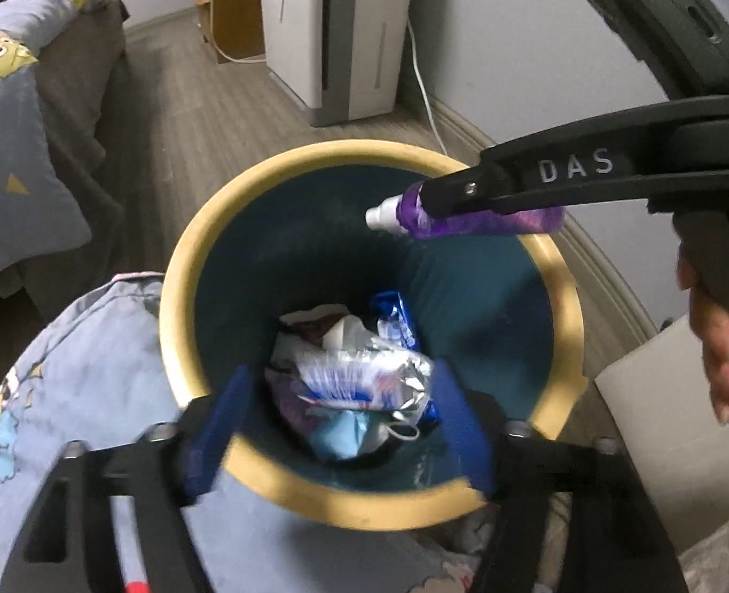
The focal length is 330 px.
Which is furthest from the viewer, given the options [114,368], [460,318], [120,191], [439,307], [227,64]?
[227,64]

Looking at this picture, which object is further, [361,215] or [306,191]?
[361,215]

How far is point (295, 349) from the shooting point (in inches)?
13.22

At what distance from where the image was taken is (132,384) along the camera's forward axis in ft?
0.508

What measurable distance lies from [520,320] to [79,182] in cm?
57.2

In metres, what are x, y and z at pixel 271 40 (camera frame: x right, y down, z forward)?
(-0.241, -0.694, 0.669)

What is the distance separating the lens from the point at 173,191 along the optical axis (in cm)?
55.2

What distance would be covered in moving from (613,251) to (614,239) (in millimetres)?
22

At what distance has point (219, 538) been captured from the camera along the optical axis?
121 mm

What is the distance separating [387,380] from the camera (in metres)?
0.294

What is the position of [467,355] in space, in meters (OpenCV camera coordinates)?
(0.100, 0.058, 0.305)

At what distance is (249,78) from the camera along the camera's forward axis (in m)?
0.831

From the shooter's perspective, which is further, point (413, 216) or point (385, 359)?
point (385, 359)

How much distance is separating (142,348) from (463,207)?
0.641ft

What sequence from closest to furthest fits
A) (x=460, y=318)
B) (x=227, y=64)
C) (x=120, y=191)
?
(x=460, y=318) → (x=120, y=191) → (x=227, y=64)

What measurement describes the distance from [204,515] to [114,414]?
8.1cm

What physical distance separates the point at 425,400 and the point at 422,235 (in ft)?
0.601

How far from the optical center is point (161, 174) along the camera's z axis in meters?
0.576

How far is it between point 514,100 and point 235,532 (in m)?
0.714

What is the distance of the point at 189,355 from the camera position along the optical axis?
0.147m

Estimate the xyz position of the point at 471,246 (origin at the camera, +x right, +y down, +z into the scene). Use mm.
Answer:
(91, -42, 266)

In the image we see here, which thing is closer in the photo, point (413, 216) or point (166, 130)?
point (413, 216)

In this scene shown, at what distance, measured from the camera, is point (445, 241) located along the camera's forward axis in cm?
28.8
